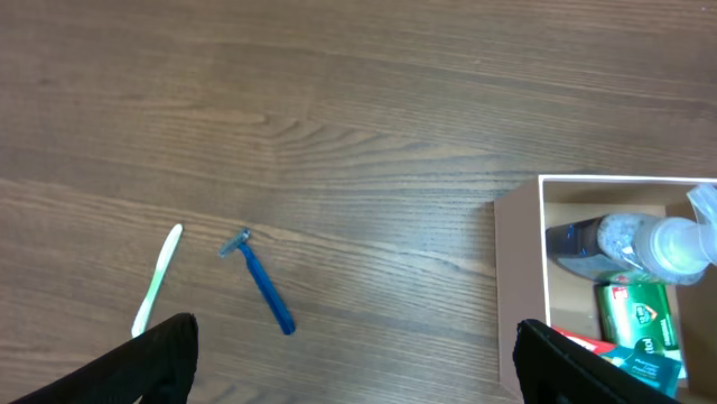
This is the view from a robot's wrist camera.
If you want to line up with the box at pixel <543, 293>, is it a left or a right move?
right
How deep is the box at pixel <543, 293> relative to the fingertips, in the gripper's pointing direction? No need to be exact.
14 cm
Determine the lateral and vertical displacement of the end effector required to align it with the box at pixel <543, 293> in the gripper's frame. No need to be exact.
right 14 cm / down 11 cm
